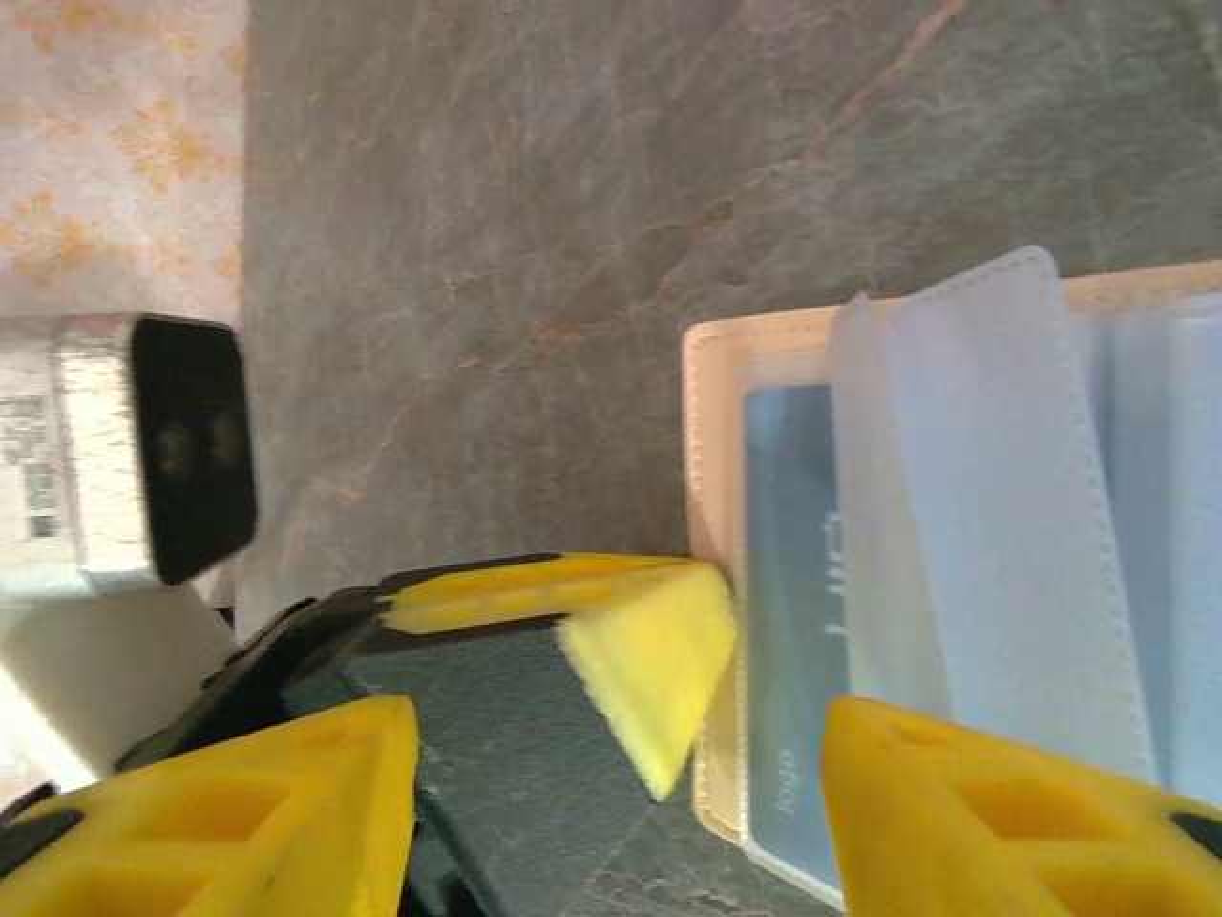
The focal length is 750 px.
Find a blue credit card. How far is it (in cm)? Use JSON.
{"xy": [795, 562], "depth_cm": 13.1}
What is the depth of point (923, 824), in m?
0.065
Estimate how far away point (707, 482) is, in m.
0.153
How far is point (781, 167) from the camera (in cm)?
14.2
